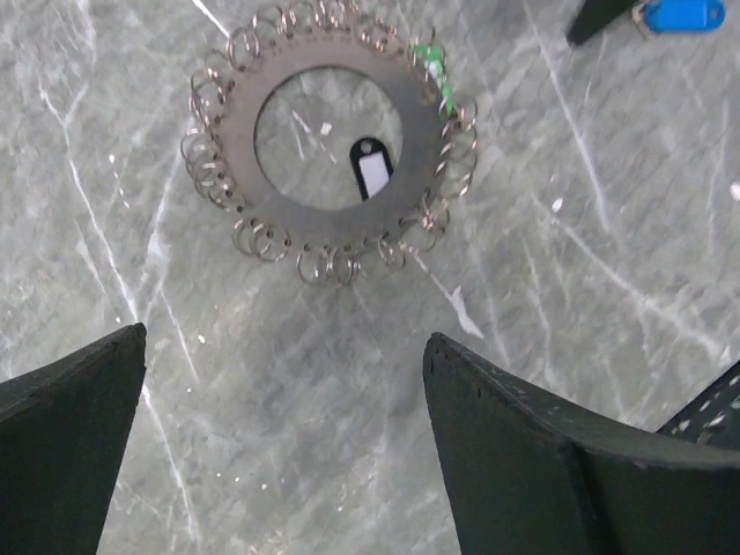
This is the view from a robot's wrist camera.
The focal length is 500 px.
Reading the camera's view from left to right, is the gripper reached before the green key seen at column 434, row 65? yes
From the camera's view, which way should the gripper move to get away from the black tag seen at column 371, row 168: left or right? left
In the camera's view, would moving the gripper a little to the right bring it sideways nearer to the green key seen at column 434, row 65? yes
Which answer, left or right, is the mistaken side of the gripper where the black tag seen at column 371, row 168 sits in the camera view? left
